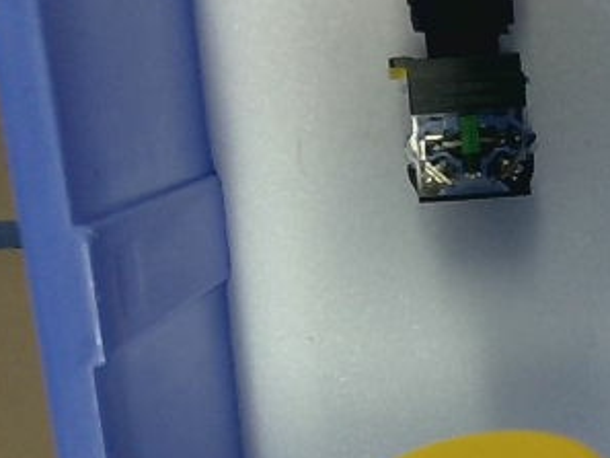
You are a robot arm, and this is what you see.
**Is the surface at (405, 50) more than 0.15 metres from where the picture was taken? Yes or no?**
Yes.

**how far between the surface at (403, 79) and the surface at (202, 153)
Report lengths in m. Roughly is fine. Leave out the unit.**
0.07

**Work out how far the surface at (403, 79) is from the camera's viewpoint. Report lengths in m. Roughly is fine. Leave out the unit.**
0.30

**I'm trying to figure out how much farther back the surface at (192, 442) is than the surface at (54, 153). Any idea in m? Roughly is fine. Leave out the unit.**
0.06

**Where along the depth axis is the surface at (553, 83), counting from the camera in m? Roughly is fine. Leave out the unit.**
0.29

